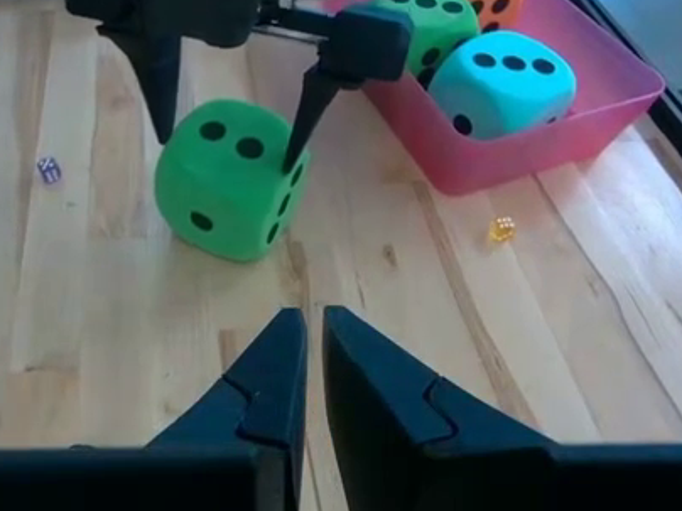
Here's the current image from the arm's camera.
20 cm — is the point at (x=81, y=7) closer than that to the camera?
no
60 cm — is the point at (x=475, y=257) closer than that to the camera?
yes
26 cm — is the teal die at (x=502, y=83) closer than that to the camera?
no
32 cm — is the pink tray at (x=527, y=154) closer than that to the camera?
no
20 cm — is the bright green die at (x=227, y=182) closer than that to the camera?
no
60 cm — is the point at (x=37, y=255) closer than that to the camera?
yes
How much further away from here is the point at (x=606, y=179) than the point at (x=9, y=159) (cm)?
7 cm
